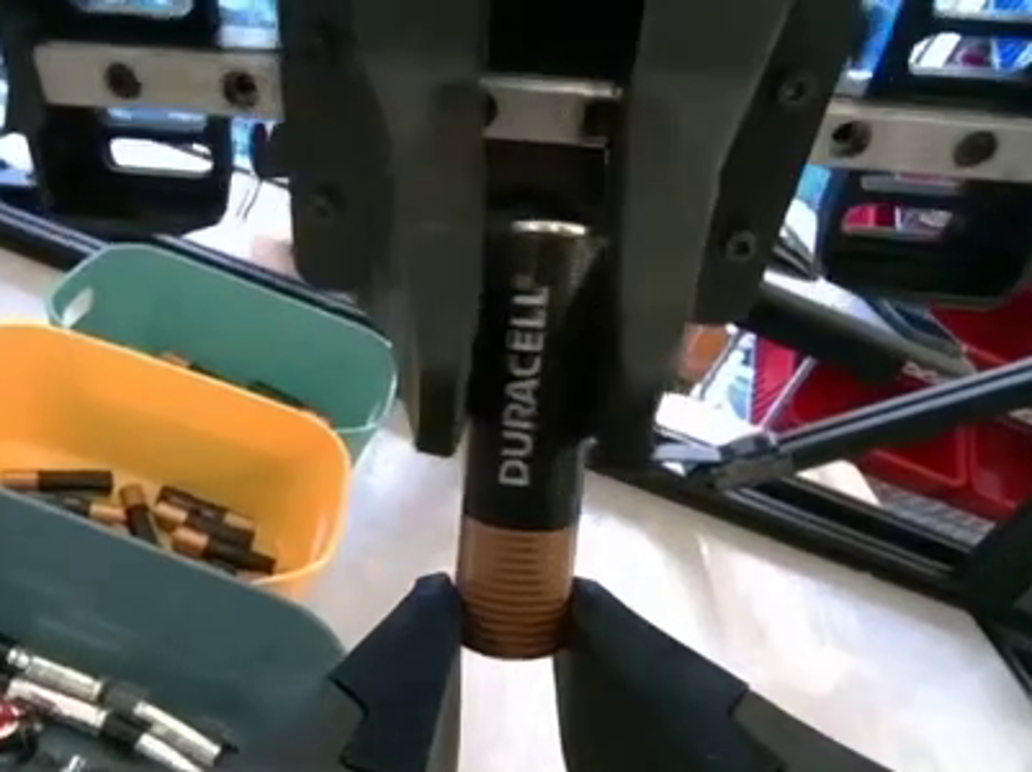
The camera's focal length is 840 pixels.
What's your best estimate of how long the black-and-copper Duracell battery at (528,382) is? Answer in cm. Estimated 4.9 cm.
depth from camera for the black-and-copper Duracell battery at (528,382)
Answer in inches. Close to 3.5 in.
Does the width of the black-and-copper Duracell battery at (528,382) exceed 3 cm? No
